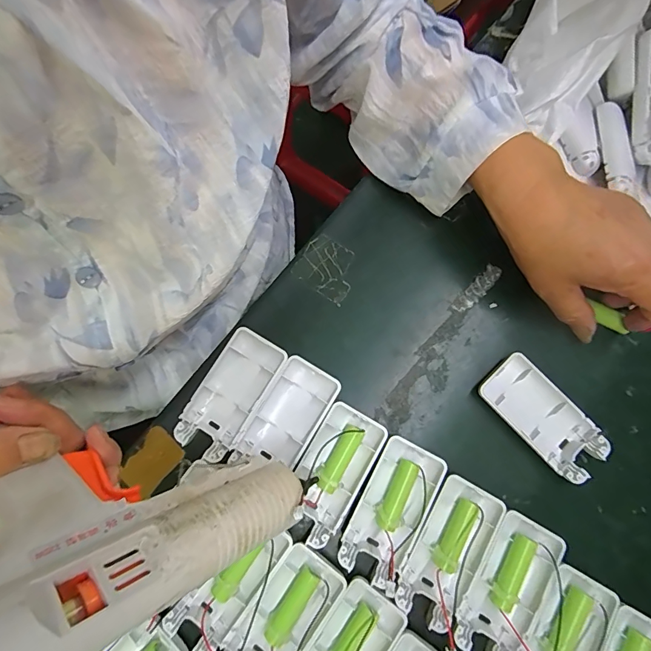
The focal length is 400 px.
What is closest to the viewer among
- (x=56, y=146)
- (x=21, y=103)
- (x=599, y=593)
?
(x=21, y=103)

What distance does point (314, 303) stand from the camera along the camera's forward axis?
32.8 centimetres

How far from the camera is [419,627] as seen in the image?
279 millimetres

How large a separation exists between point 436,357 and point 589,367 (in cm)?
12.1

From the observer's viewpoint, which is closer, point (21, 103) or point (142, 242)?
point (21, 103)

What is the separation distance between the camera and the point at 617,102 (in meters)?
0.329

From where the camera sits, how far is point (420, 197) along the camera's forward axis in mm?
325

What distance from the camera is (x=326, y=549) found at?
0.295 metres

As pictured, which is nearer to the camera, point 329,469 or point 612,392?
point 329,469

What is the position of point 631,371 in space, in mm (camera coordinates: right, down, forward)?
(240, 36, 317)

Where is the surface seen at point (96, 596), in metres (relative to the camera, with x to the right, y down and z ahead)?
(-0.097, 0.115, 0.171)

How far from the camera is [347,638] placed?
0.888 ft

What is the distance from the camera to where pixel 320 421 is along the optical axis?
0.296 m

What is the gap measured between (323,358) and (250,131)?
0.166 m

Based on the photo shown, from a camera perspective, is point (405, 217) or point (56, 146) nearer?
point (56, 146)

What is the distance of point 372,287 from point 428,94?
5.65 inches

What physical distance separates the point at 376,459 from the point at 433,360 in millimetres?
88

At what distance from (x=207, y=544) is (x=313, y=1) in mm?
312

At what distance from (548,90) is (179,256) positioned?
305 millimetres

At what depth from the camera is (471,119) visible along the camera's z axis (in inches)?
10.90

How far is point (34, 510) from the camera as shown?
190 millimetres

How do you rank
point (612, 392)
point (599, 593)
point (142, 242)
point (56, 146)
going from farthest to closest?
point (612, 392) → point (599, 593) → point (142, 242) → point (56, 146)

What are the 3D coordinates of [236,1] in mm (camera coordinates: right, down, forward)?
(-42, -153, 191)
